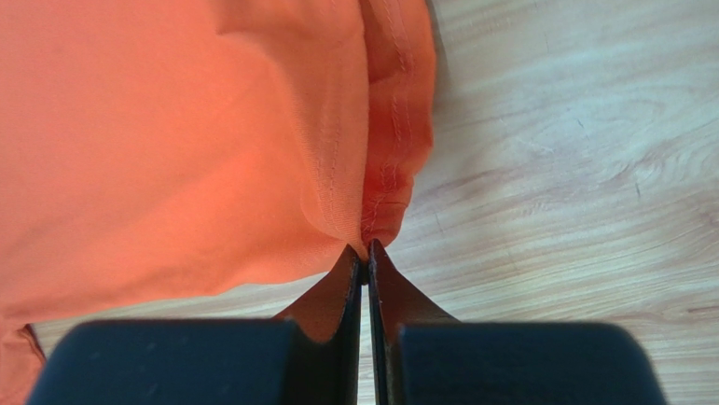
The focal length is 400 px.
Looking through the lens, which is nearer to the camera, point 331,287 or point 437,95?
point 331,287

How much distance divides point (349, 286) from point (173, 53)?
18.3 centimetres

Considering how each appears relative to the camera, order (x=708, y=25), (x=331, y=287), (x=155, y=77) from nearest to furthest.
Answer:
1. (x=331, y=287)
2. (x=708, y=25)
3. (x=155, y=77)

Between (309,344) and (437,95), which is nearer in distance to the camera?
(309,344)

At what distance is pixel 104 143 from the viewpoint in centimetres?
25.3

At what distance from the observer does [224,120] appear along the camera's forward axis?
223mm

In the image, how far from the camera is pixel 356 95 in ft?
0.599

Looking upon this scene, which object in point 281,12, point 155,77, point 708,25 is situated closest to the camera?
point 708,25

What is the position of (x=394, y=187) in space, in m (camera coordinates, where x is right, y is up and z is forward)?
(0.017, 0.008, 0.194)

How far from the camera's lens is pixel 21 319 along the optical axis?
0.342 metres

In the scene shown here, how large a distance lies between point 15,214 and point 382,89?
0.294 m

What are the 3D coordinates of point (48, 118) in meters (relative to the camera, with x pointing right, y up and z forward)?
(-0.198, 0.054, 0.258)

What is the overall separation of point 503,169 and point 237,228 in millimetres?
157

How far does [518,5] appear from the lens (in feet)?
0.535

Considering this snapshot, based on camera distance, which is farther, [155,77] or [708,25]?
[155,77]

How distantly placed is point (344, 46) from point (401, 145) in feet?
0.174

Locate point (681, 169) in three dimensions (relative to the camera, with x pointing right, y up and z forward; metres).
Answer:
(0.139, 0.014, 0.168)

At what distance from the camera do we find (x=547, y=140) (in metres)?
0.179

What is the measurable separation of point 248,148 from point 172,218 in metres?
0.078

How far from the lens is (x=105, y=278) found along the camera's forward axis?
0.299 meters

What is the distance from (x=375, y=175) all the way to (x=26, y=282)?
30.9 cm

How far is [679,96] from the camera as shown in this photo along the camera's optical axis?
15.9cm

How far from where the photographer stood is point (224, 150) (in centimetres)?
23.0
